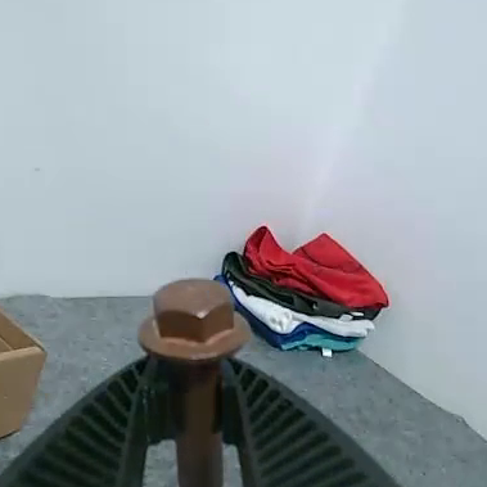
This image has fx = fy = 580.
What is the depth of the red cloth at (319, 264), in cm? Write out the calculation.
Actual span ≈ 18.5 cm
Endpoints: (246, 242), (380, 283)
Apparent span = sqrt((380 - 246)^2 + (283 - 242)^2) = 140 px
Distance = focal length * actual span / apparent span = 580 * 18.5 / 140 = 76.6 cm
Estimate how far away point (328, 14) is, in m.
0.688
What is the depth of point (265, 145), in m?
0.717
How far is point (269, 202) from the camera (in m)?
0.772
